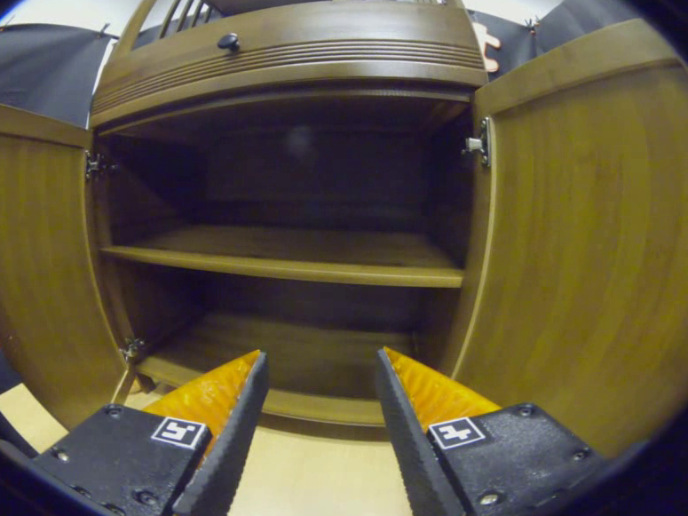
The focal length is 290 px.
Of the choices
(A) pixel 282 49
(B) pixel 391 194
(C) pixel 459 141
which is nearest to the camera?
(A) pixel 282 49

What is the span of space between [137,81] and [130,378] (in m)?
0.59

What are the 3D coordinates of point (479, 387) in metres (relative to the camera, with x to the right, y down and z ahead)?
(0.133, 0.143, 0.227)

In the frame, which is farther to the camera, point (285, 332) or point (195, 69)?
point (285, 332)

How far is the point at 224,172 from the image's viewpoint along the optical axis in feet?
1.77

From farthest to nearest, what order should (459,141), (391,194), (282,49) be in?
(391,194) > (459,141) > (282,49)

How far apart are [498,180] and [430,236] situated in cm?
25.8

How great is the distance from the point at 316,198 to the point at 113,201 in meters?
0.38

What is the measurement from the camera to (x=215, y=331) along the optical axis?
0.58m

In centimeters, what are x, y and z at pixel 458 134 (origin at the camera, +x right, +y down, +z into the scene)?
(14.4, -16.8, 29.8)

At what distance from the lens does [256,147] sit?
51.9cm

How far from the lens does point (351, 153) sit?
504 millimetres

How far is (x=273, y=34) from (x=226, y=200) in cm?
40.9

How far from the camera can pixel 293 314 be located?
0.64 metres

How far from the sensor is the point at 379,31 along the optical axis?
0.665ft

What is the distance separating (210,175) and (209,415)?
1.920 feet

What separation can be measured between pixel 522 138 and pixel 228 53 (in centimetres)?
31.5

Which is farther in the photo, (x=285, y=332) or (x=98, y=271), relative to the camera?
(x=285, y=332)

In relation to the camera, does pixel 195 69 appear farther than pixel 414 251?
No

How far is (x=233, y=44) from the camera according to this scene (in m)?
0.21

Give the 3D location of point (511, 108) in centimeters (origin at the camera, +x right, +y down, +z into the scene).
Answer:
(13.8, -13.0, 16.8)

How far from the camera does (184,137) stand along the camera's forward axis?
16.91 inches

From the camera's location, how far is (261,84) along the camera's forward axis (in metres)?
0.23
